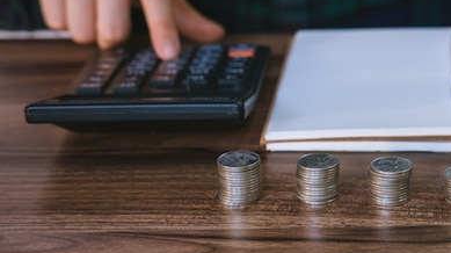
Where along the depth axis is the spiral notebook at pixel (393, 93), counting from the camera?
80.0 cm

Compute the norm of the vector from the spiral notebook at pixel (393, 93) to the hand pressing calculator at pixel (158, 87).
14.4 cm

